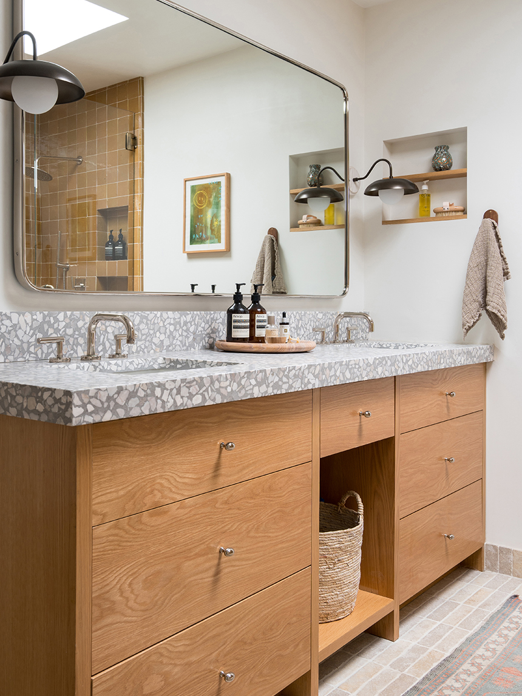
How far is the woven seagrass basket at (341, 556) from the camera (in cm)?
184.6
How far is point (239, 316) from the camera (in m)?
2.111
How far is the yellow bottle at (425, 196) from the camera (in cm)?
282.2
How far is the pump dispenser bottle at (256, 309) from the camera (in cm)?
219.5
